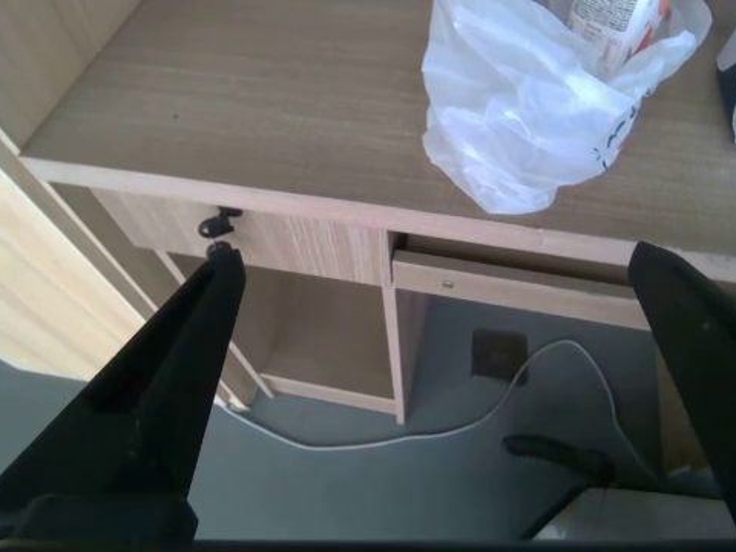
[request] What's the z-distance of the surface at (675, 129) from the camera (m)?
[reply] The depth is 0.408 metres.
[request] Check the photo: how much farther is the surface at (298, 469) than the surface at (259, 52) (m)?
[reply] by 0.460 metres
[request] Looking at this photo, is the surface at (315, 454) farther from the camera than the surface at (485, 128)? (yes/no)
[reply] yes
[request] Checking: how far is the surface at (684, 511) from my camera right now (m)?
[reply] About 0.797 metres from the camera.
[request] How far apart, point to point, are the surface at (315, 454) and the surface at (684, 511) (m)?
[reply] It's about 0.646 metres.
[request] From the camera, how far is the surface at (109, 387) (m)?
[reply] Somewhere near 0.085 metres.
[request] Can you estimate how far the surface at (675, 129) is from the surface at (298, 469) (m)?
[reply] Approximately 0.826 metres.
